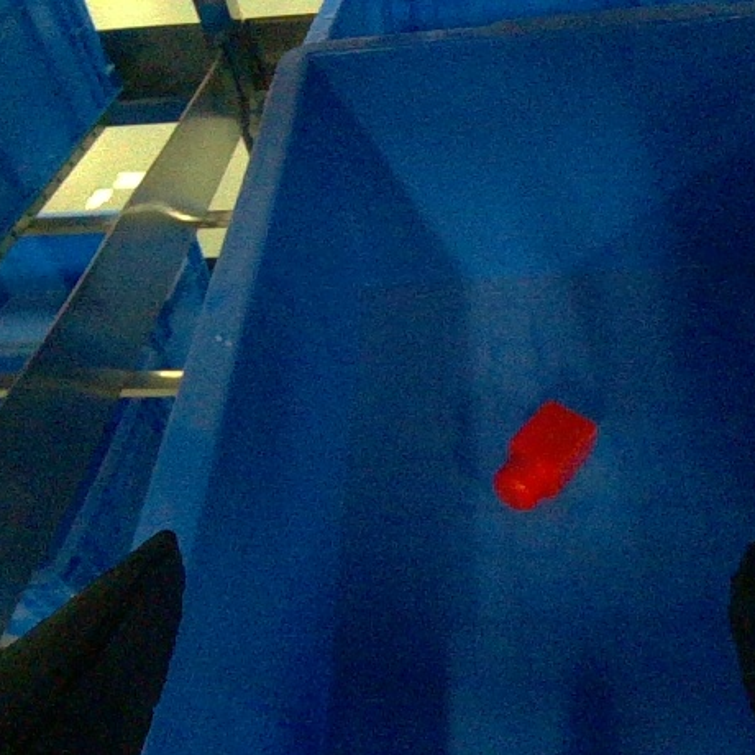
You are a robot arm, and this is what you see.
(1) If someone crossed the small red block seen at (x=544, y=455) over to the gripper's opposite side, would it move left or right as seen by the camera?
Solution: Left.
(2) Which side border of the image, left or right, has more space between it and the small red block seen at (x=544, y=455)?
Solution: Left.
